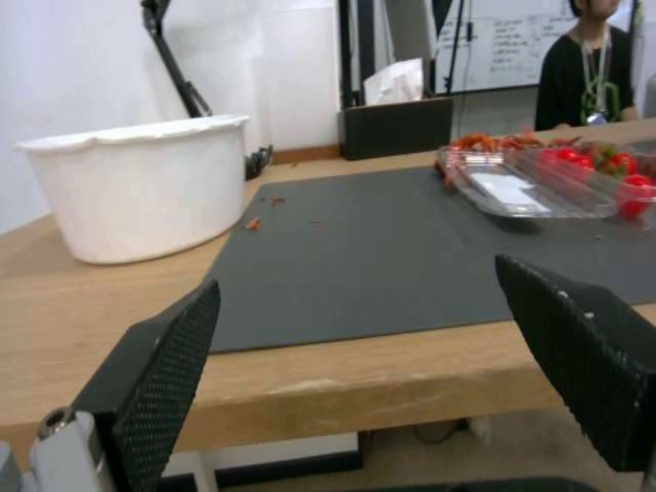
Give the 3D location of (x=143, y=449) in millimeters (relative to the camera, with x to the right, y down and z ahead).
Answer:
(-41, 34, 75)

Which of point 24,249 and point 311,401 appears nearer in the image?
point 311,401

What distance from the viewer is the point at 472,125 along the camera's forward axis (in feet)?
8.963

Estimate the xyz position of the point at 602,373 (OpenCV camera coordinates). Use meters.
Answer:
(0.062, 0.020, 0.074)

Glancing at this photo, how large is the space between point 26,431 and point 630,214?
1.411 feet

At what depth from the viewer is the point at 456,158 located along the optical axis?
17.12 inches

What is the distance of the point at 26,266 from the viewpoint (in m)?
0.352

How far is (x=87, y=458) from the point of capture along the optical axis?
0.062 m

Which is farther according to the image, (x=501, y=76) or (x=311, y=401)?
(x=501, y=76)

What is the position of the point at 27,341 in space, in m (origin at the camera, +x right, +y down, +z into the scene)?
(-0.206, 0.046, 0.230)

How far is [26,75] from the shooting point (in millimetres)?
725

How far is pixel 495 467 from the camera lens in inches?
40.22

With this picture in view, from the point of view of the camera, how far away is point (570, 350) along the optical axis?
84mm

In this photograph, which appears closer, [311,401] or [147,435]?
[147,435]

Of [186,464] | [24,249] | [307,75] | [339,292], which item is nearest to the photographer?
[339,292]

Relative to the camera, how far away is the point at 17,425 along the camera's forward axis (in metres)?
0.164

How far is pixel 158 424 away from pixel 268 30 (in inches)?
27.85

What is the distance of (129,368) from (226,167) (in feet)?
0.962

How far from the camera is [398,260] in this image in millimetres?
271

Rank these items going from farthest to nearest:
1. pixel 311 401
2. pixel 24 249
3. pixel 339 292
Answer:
pixel 24 249 > pixel 339 292 > pixel 311 401

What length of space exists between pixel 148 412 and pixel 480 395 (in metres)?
0.149

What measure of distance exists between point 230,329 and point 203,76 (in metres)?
0.658

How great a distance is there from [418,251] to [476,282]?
59 millimetres
